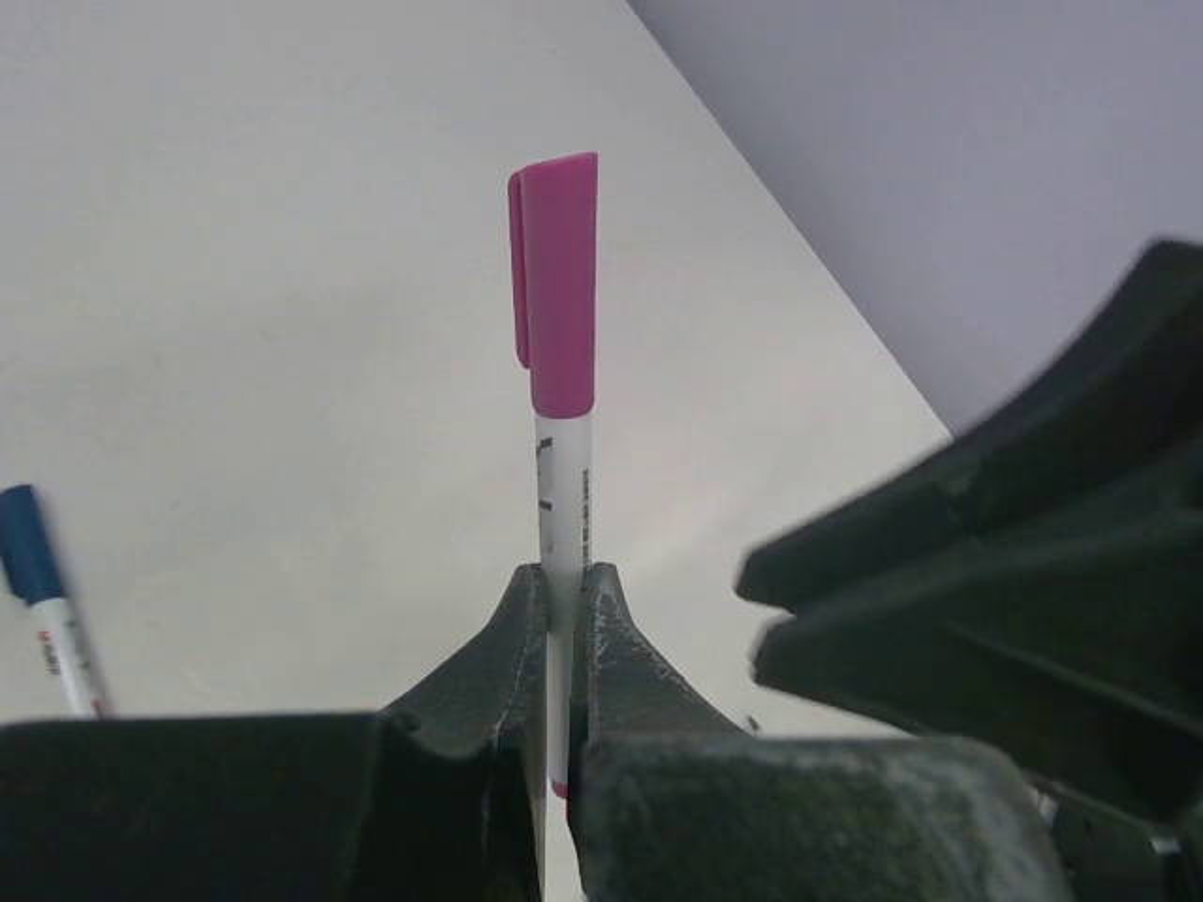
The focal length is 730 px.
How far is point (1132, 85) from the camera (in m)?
0.501
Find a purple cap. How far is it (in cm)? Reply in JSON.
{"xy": [553, 196], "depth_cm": 10.7}
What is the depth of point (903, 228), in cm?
63.1
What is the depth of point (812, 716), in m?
0.389
